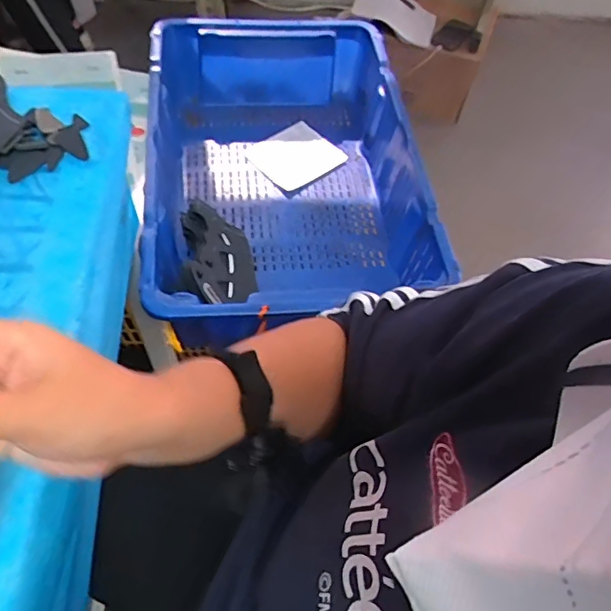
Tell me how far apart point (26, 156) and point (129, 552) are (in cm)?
37.7

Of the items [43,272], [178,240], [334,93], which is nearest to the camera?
[43,272]

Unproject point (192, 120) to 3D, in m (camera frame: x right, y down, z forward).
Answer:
(-0.252, -0.413, 1.150)

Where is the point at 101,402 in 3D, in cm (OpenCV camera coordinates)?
(-9.7, 4.6, 24.4)

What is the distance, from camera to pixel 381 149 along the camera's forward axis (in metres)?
1.094

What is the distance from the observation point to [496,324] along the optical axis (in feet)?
0.926

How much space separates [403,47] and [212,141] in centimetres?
100.4

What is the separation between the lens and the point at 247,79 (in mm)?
1120

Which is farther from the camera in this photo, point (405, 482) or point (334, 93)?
point (334, 93)

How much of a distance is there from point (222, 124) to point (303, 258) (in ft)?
1.361

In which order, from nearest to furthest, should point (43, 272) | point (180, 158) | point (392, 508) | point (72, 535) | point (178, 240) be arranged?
point (392, 508) → point (72, 535) → point (43, 272) → point (178, 240) → point (180, 158)

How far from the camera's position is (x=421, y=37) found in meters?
2.071

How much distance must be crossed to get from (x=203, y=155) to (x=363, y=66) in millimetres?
400

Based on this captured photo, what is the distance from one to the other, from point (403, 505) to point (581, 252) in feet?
8.727

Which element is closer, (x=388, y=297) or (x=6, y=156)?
(x=388, y=297)

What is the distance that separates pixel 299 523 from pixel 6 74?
4.049ft

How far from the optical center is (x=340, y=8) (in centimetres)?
237.3

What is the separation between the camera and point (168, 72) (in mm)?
1090

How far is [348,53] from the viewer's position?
1.103 metres

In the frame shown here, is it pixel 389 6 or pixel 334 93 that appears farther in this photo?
pixel 389 6

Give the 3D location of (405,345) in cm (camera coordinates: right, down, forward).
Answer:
(6.4, 2.6, 33.3)

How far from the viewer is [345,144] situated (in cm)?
111.4

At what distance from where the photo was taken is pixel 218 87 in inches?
43.92
